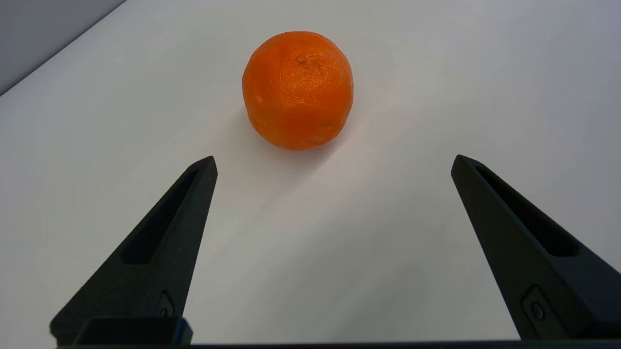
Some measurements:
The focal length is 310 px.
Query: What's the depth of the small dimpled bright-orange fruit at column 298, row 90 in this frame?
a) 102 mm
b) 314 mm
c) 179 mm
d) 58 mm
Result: c) 179 mm
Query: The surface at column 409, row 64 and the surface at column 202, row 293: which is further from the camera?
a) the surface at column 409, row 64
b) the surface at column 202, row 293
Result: a) the surface at column 409, row 64
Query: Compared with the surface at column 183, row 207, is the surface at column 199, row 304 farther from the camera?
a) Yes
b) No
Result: a) Yes
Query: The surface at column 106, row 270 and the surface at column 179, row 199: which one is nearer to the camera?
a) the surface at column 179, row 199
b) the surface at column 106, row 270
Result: b) the surface at column 106, row 270
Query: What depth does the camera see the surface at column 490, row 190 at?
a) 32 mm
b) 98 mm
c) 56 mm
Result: b) 98 mm
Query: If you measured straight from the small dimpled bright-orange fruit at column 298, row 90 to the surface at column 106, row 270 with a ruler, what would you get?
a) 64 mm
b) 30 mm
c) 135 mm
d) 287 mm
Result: c) 135 mm
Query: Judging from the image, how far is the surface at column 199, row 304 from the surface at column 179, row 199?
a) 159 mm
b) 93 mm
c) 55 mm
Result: a) 159 mm
